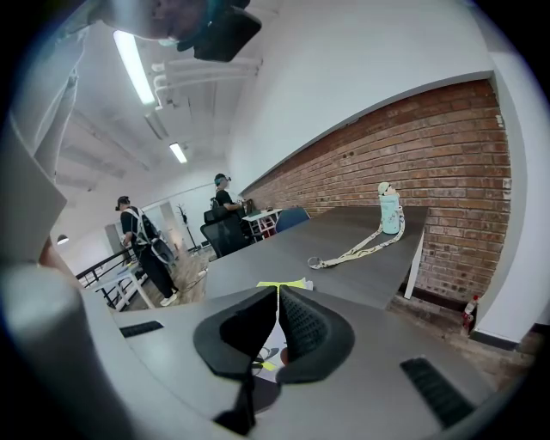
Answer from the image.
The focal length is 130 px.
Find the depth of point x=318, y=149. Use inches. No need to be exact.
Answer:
Close to 51 in.
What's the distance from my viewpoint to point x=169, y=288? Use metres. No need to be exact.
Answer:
1.88 m, roughly.
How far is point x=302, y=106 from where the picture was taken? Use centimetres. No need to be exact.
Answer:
About 104 cm.
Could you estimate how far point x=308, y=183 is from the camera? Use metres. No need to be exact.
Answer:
I'd say 1.63 m.
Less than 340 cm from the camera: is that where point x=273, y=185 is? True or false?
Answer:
true
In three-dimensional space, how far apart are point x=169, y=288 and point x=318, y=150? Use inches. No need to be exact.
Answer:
~128 in
